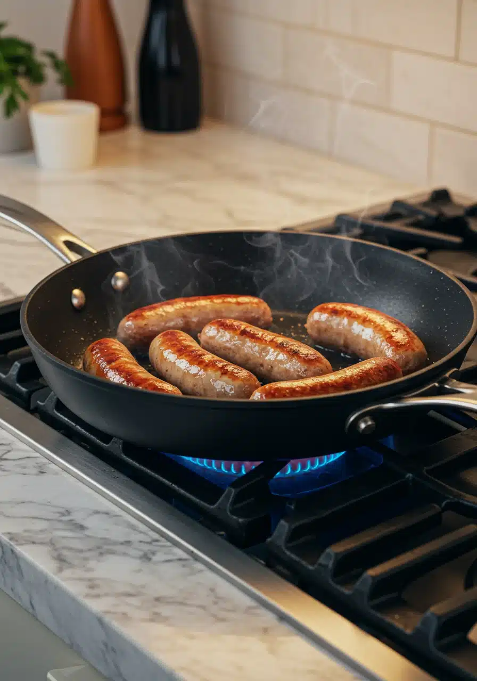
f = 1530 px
If I'm looking through this camera, how far away is the browned sausage near (189,316)?
~111 cm

Could you estimate how far the white ceramic cup near (65,133) is from the camera?
~157 cm

How far is the gas burner near (251,465) from the white ceramic cup near (65,133)?
~68 cm

